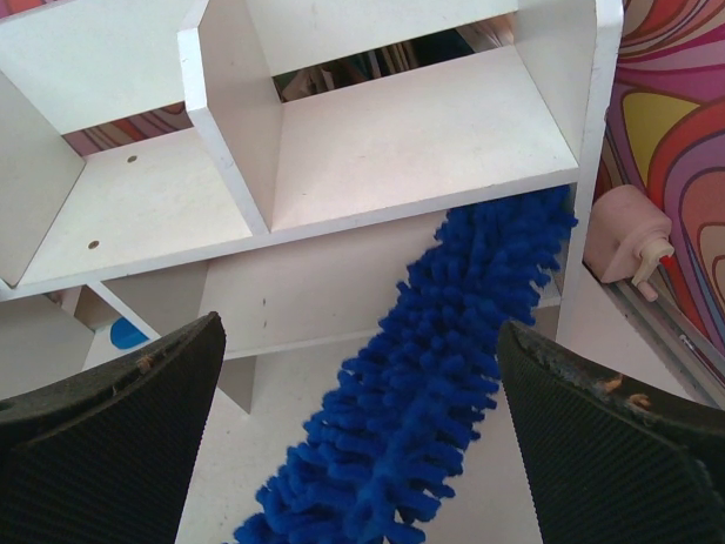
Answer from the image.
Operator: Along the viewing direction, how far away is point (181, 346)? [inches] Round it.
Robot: ~5 in
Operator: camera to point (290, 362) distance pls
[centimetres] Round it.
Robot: ~52 cm
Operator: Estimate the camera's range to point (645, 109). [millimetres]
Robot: ~415 mm
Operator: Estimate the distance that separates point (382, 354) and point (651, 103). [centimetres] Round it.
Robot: ~34 cm
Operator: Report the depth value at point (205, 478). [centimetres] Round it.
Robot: ~46 cm
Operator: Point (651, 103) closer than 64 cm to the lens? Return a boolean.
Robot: True
